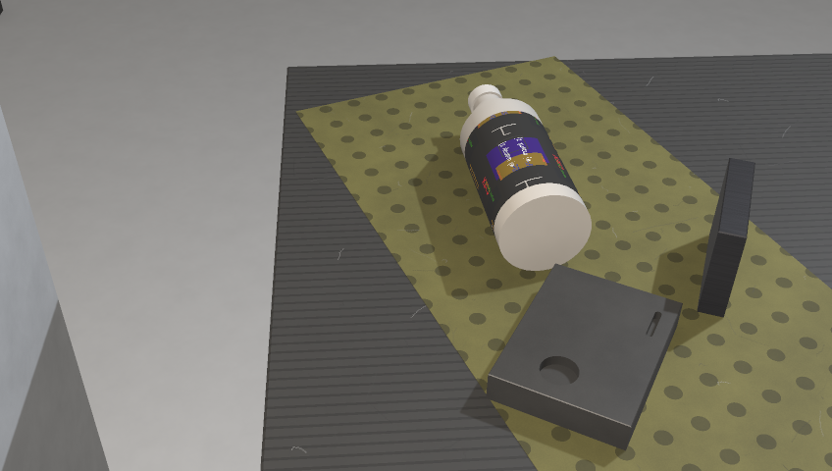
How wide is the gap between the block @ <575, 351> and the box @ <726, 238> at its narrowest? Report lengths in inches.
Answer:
1
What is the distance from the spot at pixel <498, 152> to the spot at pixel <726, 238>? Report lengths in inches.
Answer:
7
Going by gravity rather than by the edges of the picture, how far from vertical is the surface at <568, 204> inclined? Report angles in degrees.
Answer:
0
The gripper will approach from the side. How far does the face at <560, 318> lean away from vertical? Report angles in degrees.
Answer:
90
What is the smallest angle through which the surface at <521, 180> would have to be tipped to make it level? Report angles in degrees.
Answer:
24
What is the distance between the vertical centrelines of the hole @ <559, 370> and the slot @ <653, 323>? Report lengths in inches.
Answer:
3
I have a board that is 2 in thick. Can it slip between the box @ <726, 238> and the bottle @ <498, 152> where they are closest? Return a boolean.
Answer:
true
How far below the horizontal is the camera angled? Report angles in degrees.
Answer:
38
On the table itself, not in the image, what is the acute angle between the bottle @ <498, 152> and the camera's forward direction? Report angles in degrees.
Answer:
10
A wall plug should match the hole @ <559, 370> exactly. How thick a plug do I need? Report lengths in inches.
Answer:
1
